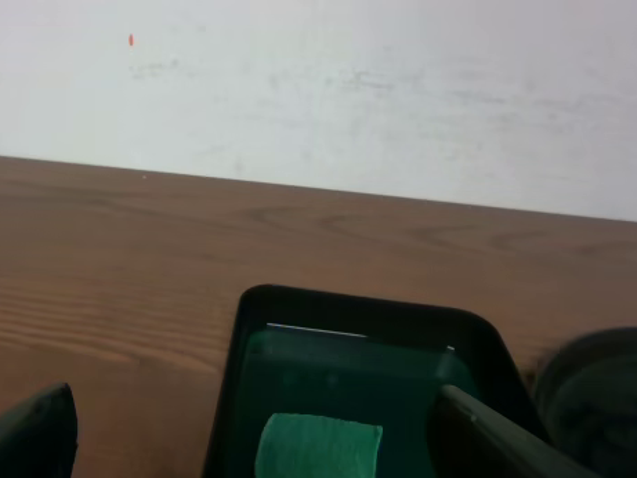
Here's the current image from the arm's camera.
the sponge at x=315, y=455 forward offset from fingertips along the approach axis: 0.09m.
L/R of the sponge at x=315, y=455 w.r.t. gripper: Right.
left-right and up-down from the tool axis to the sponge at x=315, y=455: Right by 0.03m / down by 0.13m.
